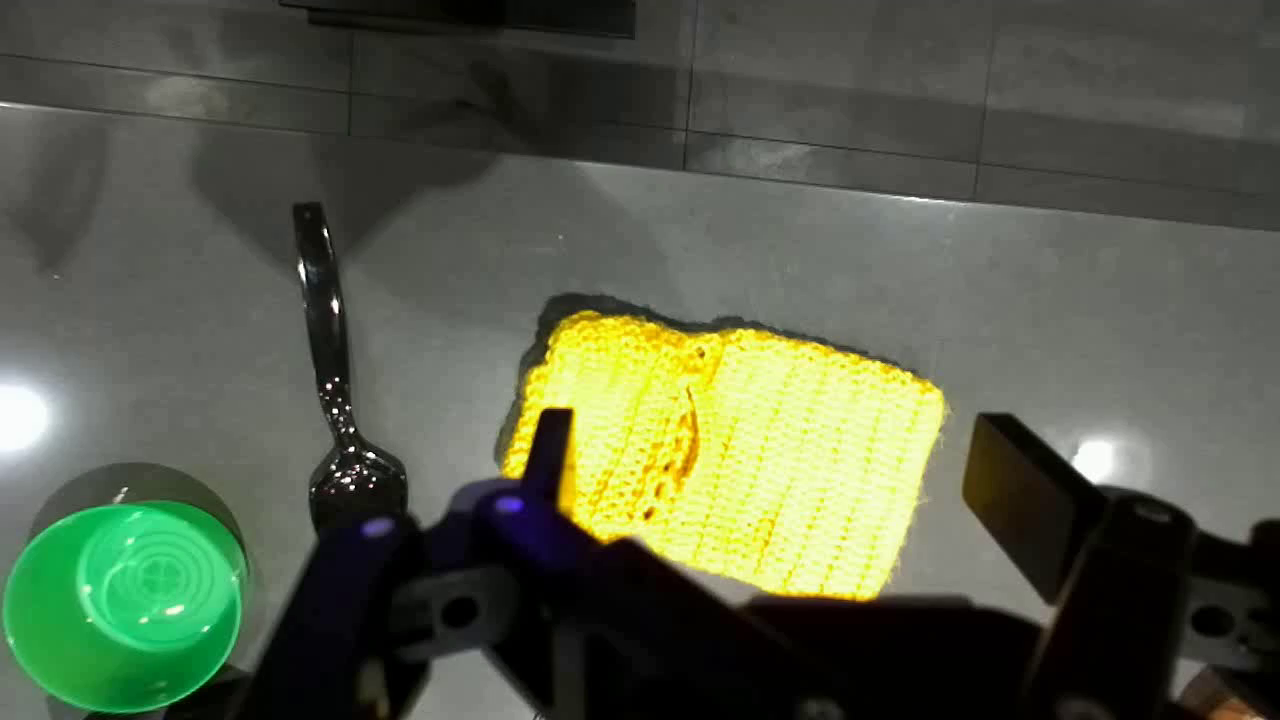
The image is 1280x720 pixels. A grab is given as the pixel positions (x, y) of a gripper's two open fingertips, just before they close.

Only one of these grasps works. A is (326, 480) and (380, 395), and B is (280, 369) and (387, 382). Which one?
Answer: B

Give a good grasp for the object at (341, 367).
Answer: [[299, 372], [370, 355]]

